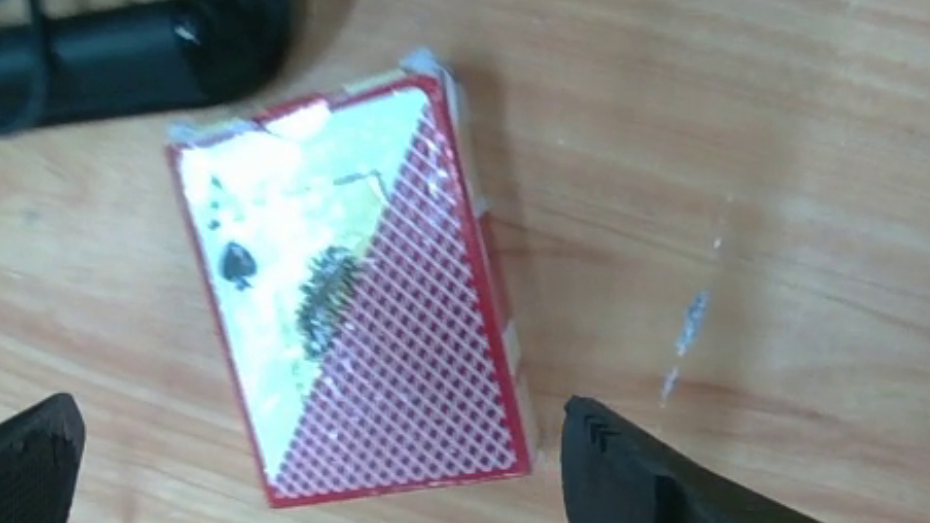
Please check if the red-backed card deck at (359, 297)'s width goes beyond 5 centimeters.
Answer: yes
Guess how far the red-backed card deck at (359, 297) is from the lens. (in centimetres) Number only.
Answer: 19.5
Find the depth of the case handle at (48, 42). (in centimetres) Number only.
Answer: 20.1
